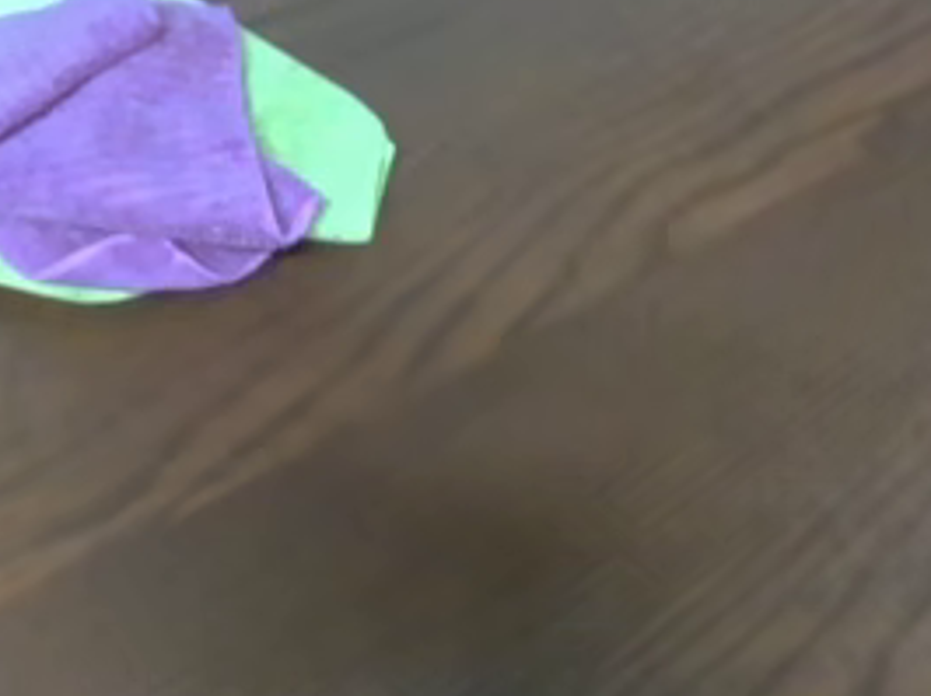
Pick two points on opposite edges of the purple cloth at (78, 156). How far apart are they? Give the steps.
Physical size ≈ 12.4 cm
Endpoints: (41, 11), (112, 289)
Apparent size = √((112 - 41)² + (289 - 11)²) = 287 px
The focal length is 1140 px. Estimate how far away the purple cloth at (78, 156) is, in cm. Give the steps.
Depth = focal length · physical size / apparent size = 1140 · 12.4 / 287 = 49.3 cm
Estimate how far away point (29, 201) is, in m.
0.448
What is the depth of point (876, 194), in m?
0.458
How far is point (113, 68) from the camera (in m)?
0.458
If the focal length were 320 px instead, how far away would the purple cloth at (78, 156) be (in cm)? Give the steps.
Depth = focal length · physical size / apparent size = 320 · 12.4 / 287 = 13.8 cm
